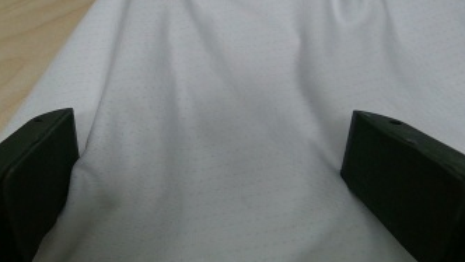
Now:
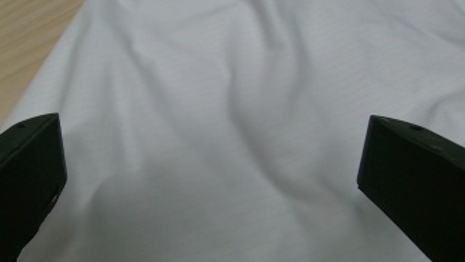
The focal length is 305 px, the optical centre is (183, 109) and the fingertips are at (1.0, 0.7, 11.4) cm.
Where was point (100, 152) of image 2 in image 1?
[152, 109]
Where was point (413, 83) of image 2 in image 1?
out of view
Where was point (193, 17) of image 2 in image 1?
out of view
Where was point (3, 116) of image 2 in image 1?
[42, 67]
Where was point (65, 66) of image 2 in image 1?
[114, 14]
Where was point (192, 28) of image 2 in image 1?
out of view
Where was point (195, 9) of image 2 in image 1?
out of view
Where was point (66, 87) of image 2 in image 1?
[115, 37]
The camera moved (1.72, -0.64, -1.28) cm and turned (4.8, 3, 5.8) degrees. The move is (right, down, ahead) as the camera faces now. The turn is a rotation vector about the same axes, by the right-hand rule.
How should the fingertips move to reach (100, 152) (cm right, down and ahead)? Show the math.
Same point in image 1: (152, 109)
Lens distortion: small
Without the rotation = (152, 109) rotated by (-4.8, -3, -5.8) degrees = (137, 139)
Parallax in x = 137 - 100 = 37 px
Pixels from centre = 137 - 183 = -46 px
Depth = (focal length * move right - pixels from centre * move ahead) / parallax = (305 * 1.72 - (-46) * (-1.28)) / 37 = (524.6 - 58.88) / 37 = 465.72 / 37 = 12.6 cm
Right of the camera = (x - centre x) * depth / focal length = (100 - 183) * 12.6 / 305 = -3.4 cm
Down from the camera = (y - centre y) * depth / focal length = (152 - 109) * 12.6 / 305 = 1.8 cm
Offset = (right, down, depth) - fingertips = (-3.4, 1.8, 12.6) - (1.0, 0.7, 11.4) = (-4.4, 1.1, 1.2) cm
Would closing now pinch that exact spot? maybe
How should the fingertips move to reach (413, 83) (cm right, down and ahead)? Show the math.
Same point in image 1: out of view, so can't triangulate
Estimated depth ≈ 13.6 cm
Right of the camera = (x - centre x) * depth / focal length = (413 - 183) * 13.6 / 305 = 10.3 cm
Down from the camera = (y - centre y) * depth / focal length = (83 - 109) * 13.6 / 305 = -1.2 cm
Offset = (right, down, depth) - fingertips = (10.3, -1.2, 13.6) - (1.0, 0.7, 11.4) = (9.3, -1.9, 2.2) cm
Would closing now pinch that exact spot? no
